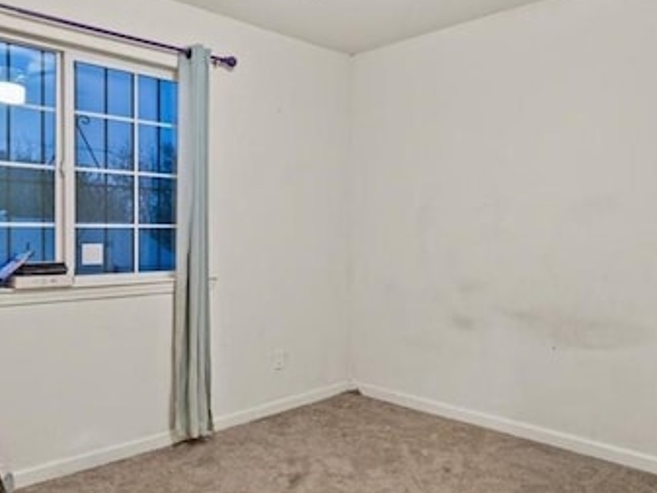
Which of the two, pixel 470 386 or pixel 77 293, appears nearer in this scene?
pixel 77 293

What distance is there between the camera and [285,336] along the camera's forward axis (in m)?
3.83

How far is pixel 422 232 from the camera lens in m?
3.79

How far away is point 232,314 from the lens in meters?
3.55

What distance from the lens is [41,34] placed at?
9.06 feet

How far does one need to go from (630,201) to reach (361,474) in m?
1.82

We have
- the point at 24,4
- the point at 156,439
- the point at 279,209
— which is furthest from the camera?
the point at 279,209

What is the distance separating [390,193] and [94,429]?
2.21 m

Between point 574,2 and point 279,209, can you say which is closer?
point 574,2

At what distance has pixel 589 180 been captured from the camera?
3.02 metres

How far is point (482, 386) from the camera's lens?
3.50 m

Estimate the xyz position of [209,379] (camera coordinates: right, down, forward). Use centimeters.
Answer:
(-65, 72, 333)

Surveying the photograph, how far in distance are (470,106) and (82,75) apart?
2.12m

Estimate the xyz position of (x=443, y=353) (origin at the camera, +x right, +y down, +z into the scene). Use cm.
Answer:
(71, 66, 370)

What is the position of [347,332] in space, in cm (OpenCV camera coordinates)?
(14, 60, 422)

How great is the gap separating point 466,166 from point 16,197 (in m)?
2.39

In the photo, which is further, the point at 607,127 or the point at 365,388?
the point at 365,388

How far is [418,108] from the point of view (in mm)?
3780

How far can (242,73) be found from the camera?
3.54 m

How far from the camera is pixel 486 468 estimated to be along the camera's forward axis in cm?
288

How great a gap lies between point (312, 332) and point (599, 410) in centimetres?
178

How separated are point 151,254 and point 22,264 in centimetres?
69

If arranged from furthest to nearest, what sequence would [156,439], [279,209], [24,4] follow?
[279,209]
[156,439]
[24,4]
